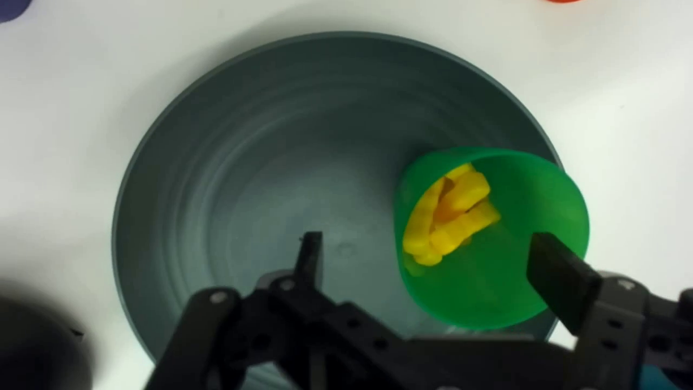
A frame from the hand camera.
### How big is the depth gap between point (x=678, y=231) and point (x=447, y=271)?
That's about 5.7cm.

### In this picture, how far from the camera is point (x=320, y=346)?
It's about 9.4cm away.

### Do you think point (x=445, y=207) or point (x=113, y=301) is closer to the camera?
It looks like point (x=445, y=207) is nearer.

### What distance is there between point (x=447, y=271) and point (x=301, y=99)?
Around 11.9cm, point to point.

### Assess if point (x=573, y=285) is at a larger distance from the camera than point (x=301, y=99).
No.

